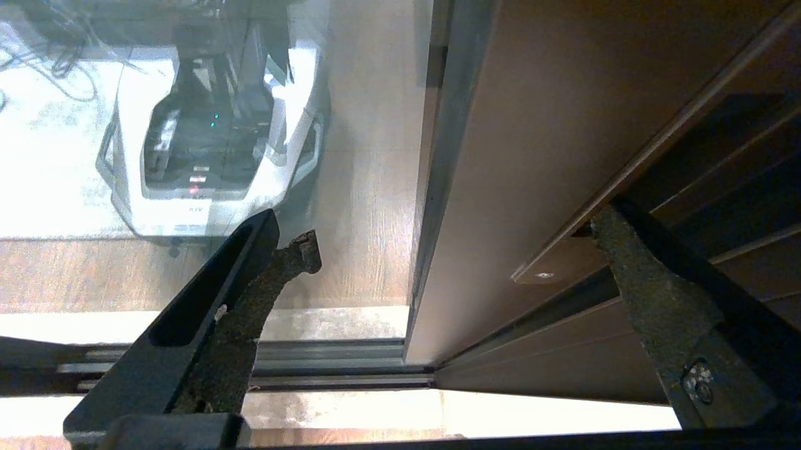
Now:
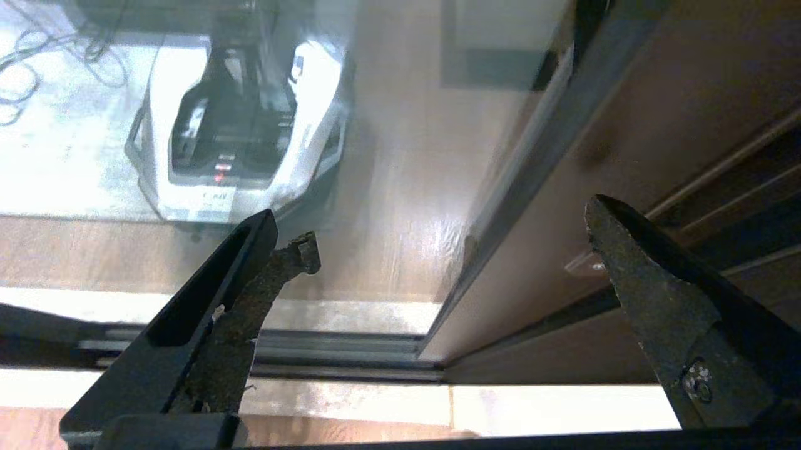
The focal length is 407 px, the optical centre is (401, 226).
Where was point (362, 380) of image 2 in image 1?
[352, 387]
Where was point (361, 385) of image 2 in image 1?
[351, 393]
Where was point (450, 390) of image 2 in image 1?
[441, 393]
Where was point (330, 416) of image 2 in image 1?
[321, 426]
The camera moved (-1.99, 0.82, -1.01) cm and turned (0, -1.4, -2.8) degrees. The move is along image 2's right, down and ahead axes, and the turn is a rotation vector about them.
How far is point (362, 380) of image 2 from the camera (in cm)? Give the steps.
In image 1: (352, 387)
Lens distortion: small
Without the rotation = (352, 387) rotated by (0, 1.4, 2.8) degrees = (354, 384)
Parallax in x = 354 - 362 = -8 px, too small to triangulate
Estimated depth ~ 106.0 cm
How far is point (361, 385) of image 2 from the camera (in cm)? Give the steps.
In image 1: (351, 393)
Lens distortion: small
Without the rotation = (351, 393) rotated by (0, 1.4, 2.8) degrees = (353, 390)
Parallax in x = 353 - 361 = -8 px, too small to triangulate
Estimated depth ~ 105.8 cm
